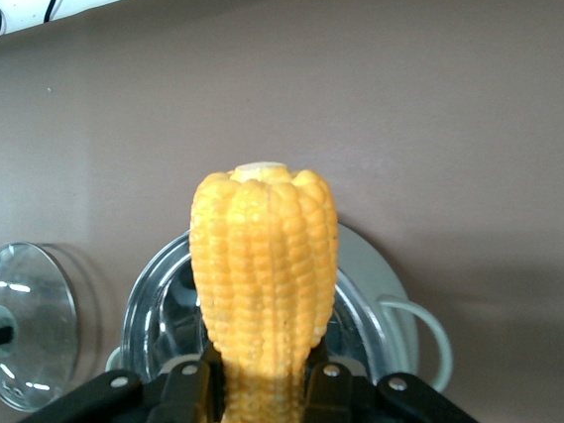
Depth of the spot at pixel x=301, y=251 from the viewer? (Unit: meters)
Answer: It's 0.116m away.
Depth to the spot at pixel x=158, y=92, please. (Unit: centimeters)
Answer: It's about 49.6cm away.
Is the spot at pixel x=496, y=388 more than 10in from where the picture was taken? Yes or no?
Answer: Yes.
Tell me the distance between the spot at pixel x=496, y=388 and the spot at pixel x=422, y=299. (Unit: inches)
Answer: It's about 3.9in.
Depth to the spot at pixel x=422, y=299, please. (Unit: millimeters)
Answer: Around 365mm.
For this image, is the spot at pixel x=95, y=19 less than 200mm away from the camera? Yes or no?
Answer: No.
